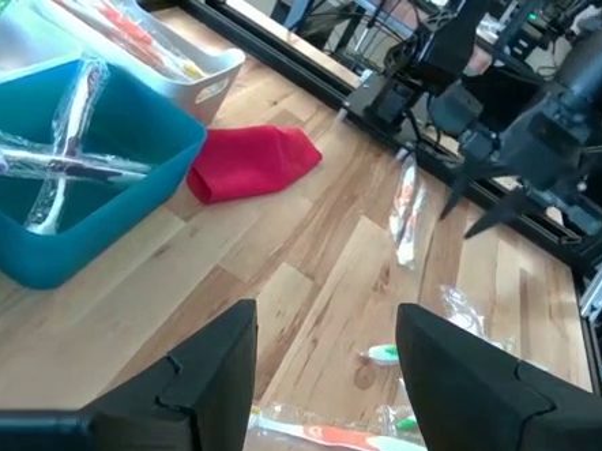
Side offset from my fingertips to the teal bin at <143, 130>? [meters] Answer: left 0.138 m
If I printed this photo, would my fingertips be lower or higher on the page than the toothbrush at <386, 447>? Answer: higher
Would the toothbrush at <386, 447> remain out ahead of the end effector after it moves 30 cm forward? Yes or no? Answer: no
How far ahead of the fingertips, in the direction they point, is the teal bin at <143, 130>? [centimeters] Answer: 31.1 cm
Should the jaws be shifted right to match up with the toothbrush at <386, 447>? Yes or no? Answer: yes
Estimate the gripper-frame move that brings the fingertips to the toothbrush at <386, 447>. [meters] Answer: right 0.064 m / down 0.192 m / forward 0.158 m
